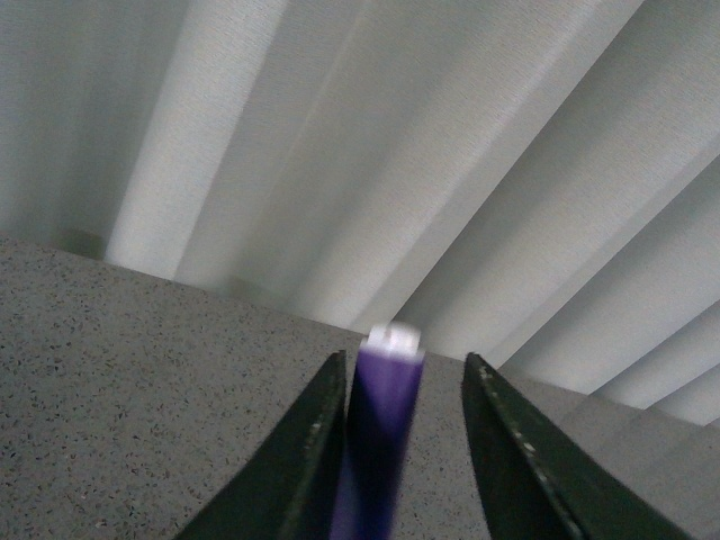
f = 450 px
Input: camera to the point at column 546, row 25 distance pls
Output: 26.4 cm
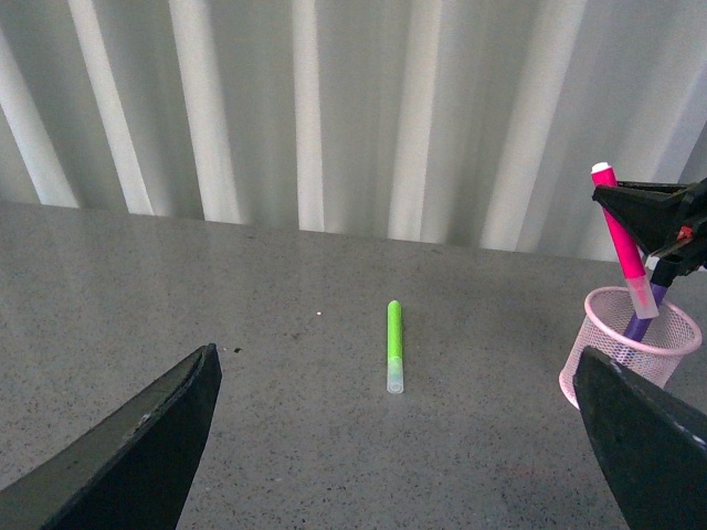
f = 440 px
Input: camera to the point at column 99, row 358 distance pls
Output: 44.3 cm
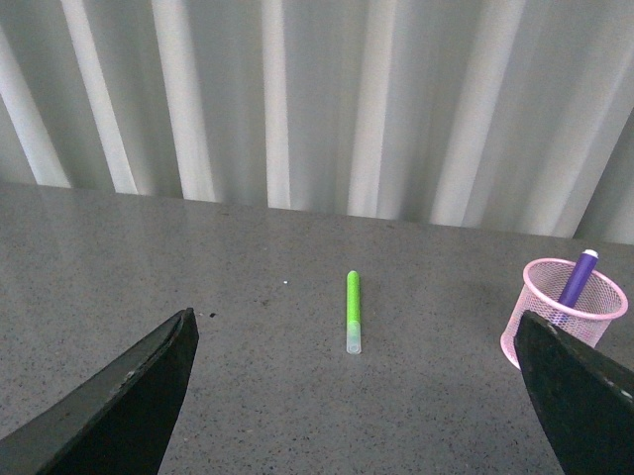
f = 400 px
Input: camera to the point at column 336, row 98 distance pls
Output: 62.7 cm
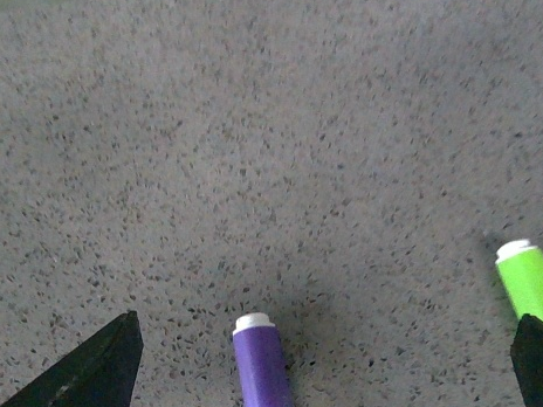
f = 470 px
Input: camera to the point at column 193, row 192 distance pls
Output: 19.8 cm
